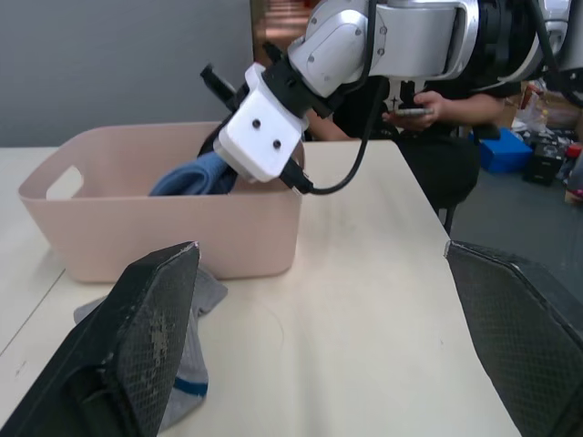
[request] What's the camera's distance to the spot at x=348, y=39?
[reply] About 228 mm
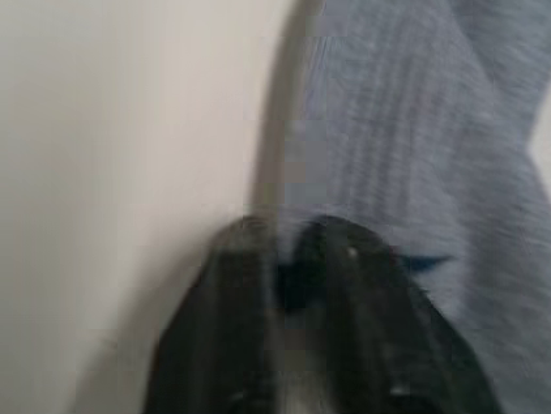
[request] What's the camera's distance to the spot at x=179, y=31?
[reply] About 104 mm
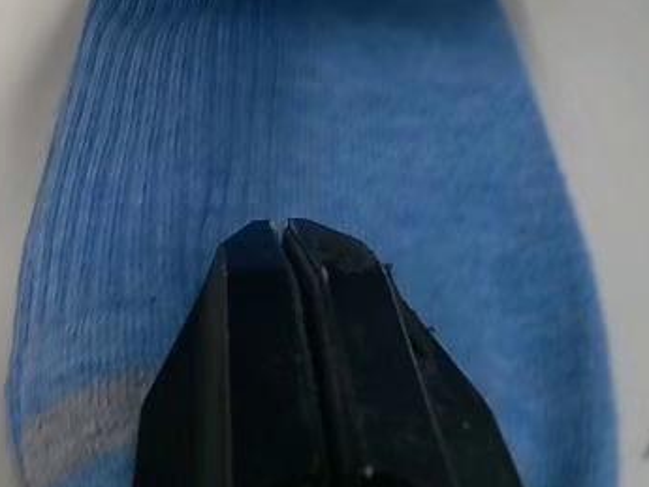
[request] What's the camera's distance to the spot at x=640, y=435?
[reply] About 102 mm
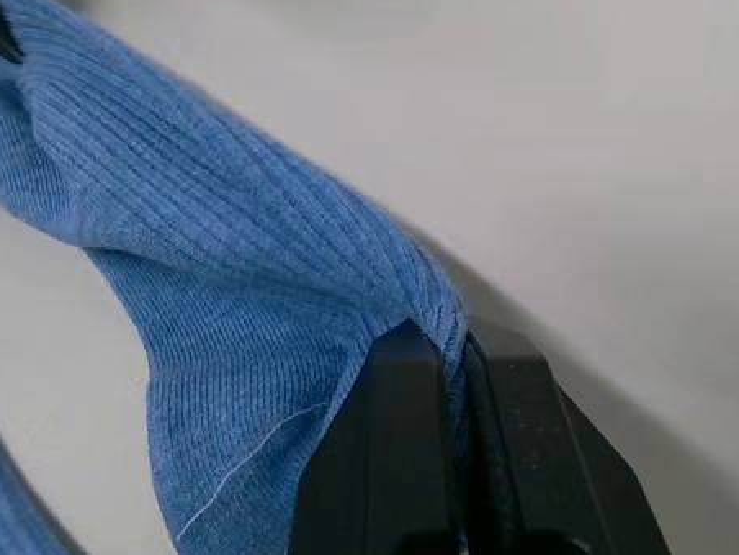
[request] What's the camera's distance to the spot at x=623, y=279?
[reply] About 112 mm
